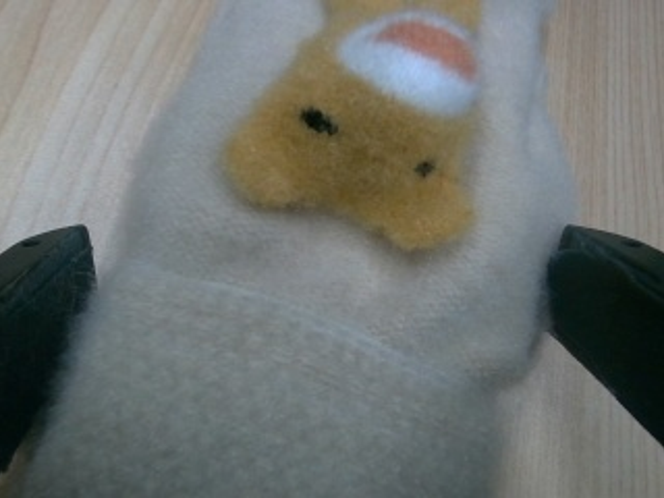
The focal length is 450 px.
[request] How far back from the lens is point (260, 289) in centimeters? Round it. Say it as you would aloud.
[reply] six centimetres
[request] Which of these is closer to the viewer: point (565, 19) or the glove at pixel (339, 312)?
[reply] the glove at pixel (339, 312)
[request] closer to camera: point (326, 277) or point (552, 455)?
[reply] point (326, 277)
[request] Are the camera and point (465, 266) separated by more than 3 centimetres?
[reply] yes
[request] From where this photo was taken, how far away is point (501, 368) in centimeters? Round it. Say it as you would aloud.
[reply] seven centimetres
[request] How far does point (96, 218) lie from the point of view of this shot in centimeters? Round it. Say it as you would aloud.
[reply] eleven centimetres
